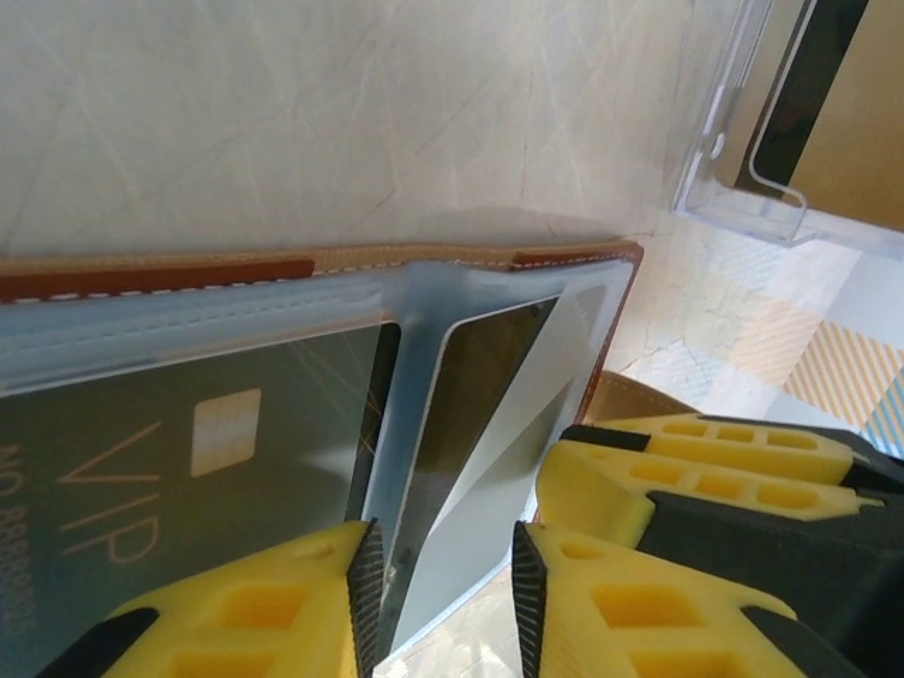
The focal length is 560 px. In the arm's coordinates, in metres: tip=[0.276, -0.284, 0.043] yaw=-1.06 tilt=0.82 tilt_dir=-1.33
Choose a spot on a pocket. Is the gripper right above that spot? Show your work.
Pocket: at (406, 423)
Where the gripper would land: (391, 501)
Offset right in the picture: about 0.006 m
Offset up in the picture: about 0.014 m
Picture right, in the arm's axes = (cos(yaw), sin(yaw)) = (cos(-1.06), sin(-1.06)) = (0.489, -0.872)
Picture up, in the arm's axes = (-sin(yaw), cos(yaw)) = (0.872, 0.489)
Move = offset right * picture right + offset up * picture up = 0.006 * (0.489, -0.872) + 0.014 * (0.872, 0.489) = (0.015, 0.002) m
Target = tip + move = (0.276, -0.284) + (0.015, 0.002) = (0.291, -0.282) m
Distance to move = sqrt(0.015^2 + 0.002^2) = 0.015 m
Lined up (within 0.02 m)? 0.015 < 0.02, so yes
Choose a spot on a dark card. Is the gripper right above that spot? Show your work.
Dark card: at (482, 403)
Where the gripper would land: (391, 501)
Offset right in the picture: about 0.023 m
Offset up in the picture: about 0.009 m
Picture right, in the arm's axes = (cos(yaw), sin(yaw)) = (cos(-1.06), sin(-1.06)) = (0.489, -0.872)
Picture up, in the arm's axes = (-sin(yaw), cos(yaw)) = (0.872, 0.489)
Move = offset right * picture right + offset up * picture up = 0.023 * (0.489, -0.872) + 0.009 * (0.872, 0.489) = (0.019, -0.016) m
Target = tip + move = (0.276, -0.284) + (0.019, -0.016) = (0.295, -0.300) m
Distance to move = sqrt(0.019^2 + (-0.016)^2) = 0.025 m
Lined up (within 0.02 m)? 0.025 >= 0.02, so no
